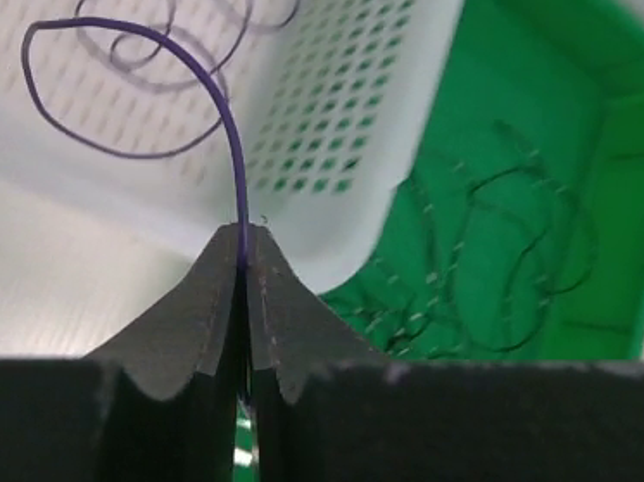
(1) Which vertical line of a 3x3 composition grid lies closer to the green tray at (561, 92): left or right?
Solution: right
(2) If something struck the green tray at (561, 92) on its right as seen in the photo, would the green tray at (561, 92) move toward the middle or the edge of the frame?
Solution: the middle
